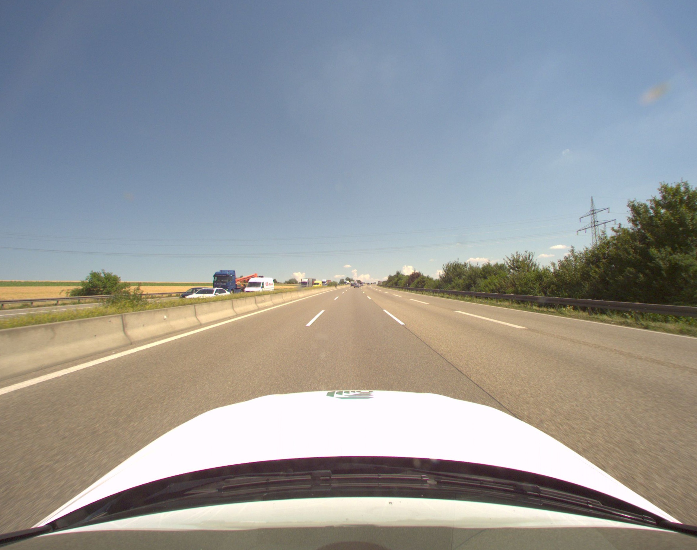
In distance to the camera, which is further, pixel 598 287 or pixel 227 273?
pixel 227 273

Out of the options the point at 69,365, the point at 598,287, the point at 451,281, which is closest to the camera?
the point at 69,365

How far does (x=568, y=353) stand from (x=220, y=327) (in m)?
10.3

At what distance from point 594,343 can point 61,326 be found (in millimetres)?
12145

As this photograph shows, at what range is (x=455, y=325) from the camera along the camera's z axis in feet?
34.7

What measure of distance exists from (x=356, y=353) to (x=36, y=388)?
5330mm

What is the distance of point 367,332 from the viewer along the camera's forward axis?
9.08 meters

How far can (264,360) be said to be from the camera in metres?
5.89

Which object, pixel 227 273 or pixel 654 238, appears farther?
pixel 227 273

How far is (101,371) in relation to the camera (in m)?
5.16

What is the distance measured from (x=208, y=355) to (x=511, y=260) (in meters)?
28.1

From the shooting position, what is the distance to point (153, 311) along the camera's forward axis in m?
8.67

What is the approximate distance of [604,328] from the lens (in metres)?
9.50

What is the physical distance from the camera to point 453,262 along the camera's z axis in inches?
1729

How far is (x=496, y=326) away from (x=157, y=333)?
434 inches

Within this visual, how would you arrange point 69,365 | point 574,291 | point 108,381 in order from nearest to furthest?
point 108,381 → point 69,365 → point 574,291

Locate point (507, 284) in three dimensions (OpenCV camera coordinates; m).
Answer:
(14.13, 0.86, 25.67)

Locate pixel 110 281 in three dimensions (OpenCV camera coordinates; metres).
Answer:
(-32.08, 0.94, 38.49)

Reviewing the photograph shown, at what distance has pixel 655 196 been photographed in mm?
15242

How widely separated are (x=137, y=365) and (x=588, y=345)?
9921mm

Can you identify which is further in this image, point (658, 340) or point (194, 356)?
point (658, 340)

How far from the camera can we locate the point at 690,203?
13168 mm

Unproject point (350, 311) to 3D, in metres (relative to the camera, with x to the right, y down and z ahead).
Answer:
(0.12, 2.04, 16.41)
